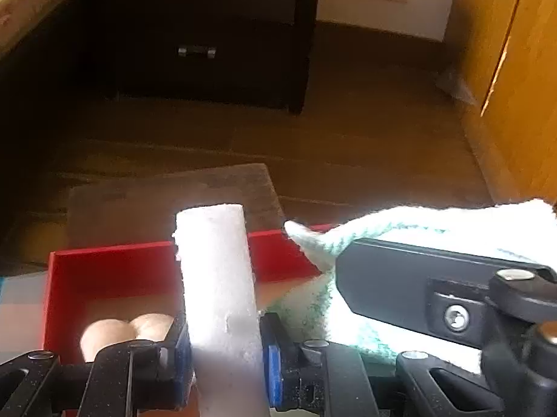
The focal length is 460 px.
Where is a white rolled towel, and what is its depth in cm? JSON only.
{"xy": [216, 294], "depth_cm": 10.7}
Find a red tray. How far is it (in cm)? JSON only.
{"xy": [85, 287], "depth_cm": 43.6}
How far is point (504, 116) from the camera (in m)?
0.879
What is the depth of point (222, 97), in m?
1.143
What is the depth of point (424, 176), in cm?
100.5
